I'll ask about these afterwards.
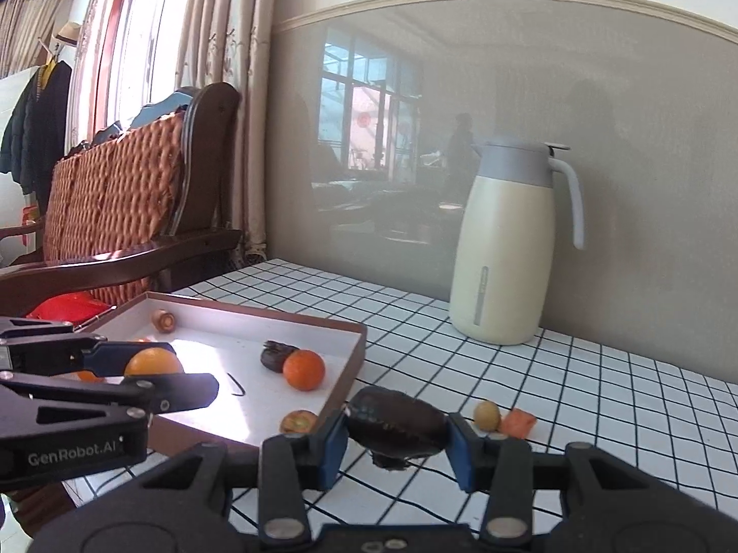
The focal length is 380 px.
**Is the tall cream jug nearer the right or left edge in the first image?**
right

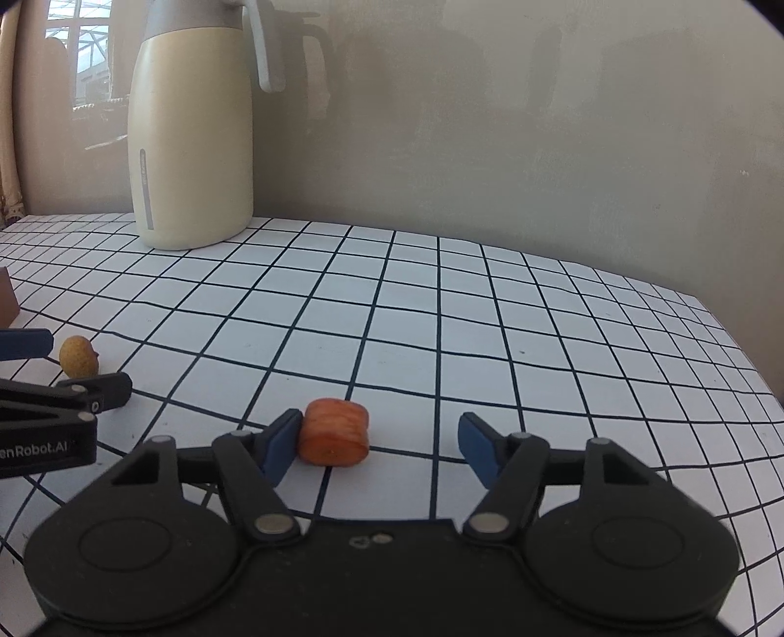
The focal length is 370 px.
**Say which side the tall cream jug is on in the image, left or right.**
left

